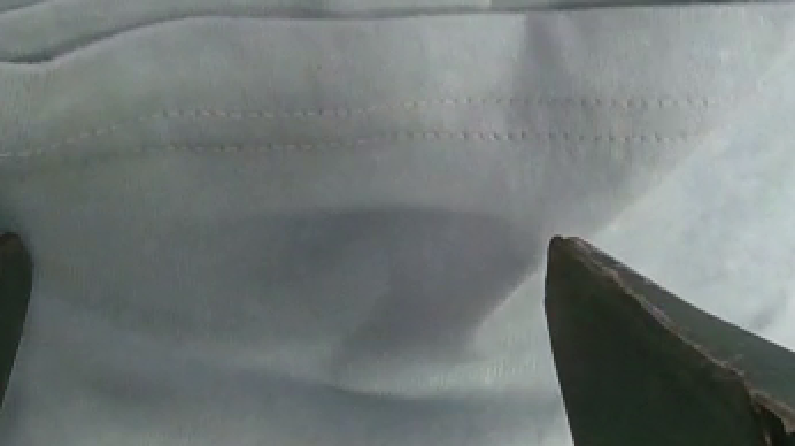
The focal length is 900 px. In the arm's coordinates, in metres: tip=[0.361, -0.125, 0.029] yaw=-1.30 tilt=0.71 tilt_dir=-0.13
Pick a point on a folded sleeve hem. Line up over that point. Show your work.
Folded sleeve hem: at (272, 111)
Going straight down, the gripper lands at: (265, 235)
Gap right in the picture: about 0.000 m
Gap up in the picture: about 0.023 m
Picture right, in the arm's axes = (cos(yaw), sin(yaw)) = (cos(-1.30), sin(-1.30)) = (0.267, -0.964)
Picture up, in the arm's axes = (-sin(yaw), cos(yaw)) = (0.964, 0.267)
Move = gap right * picture right + gap up * picture up = 0.000 * (0.267, -0.964) + 0.023 * (0.964, 0.267) = (0.022, 0.006) m
New position = tip + move = (0.361, -0.125) + (0.022, 0.006) = (0.383, -0.119) m
Distance to move = sqrt(0.022^2 + 0.006^2) = 0.023 m
Lined up to begin with (within 0.02 m)? 0.023 >= 0.02, so no
